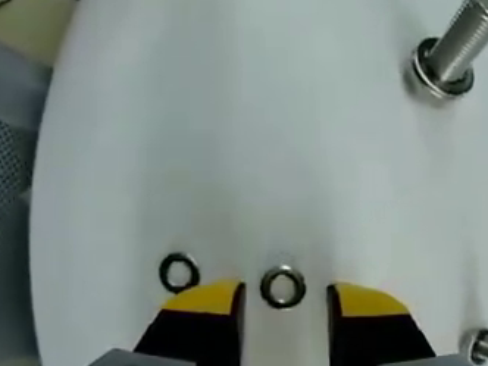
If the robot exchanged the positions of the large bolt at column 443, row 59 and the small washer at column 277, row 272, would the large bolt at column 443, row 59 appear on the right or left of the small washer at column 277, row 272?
Left
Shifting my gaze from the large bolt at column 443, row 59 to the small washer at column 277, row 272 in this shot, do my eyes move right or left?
Left
